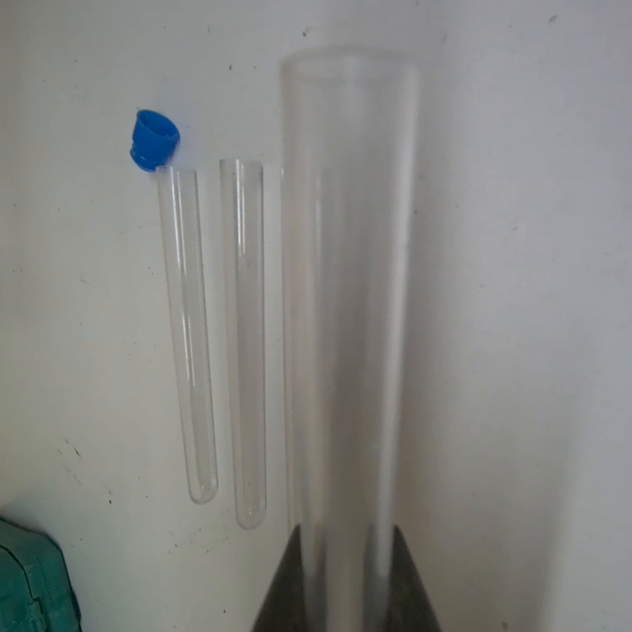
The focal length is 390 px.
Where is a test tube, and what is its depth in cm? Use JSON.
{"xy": [175, 179], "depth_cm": 17.5}
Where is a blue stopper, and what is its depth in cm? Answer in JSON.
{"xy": [155, 140], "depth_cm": 16.3}
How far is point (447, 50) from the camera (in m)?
0.107
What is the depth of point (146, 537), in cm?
24.9
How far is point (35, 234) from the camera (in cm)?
25.6
